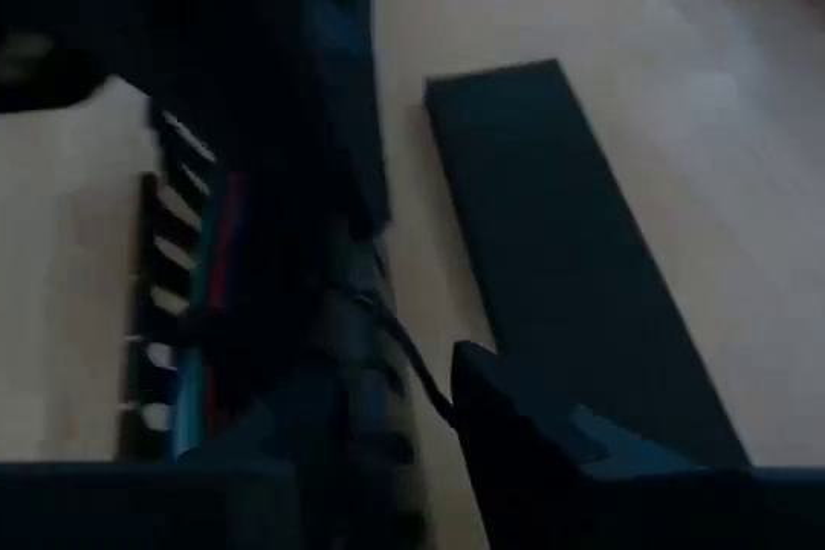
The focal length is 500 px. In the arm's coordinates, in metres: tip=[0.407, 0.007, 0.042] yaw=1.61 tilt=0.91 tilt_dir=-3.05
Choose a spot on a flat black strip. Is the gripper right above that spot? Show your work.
Flat black strip: pixel (562, 262)
Going straight down, the gripper lands at: (401, 414)
Offset right in the image ≈ 0.053 m
Offset up in the image ≈ 0.046 m
Image right, in the arm's axes = (cos(yaw), sin(yaw)) = (cos(1.61), sin(1.61)) = (-0.039, 0.999)
Image up, in the arm's axes = (-sin(yaw), cos(yaw)) = (-0.999, -0.039)
Move = offset right × image right + offset up × image up = 0.053 × (-0.039, 0.999) + 0.046 × (-0.999, -0.039) = (-0.048, 0.051) m
Target = tip + move = (0.407, 0.007) + (-0.048, 0.051) = (0.359, 0.058) m
Length of the move = √((-0.048)² + 0.051²) = 0.070 m
Lined up (within 0.02 m)? 0.070 ≥ 0.02, so no
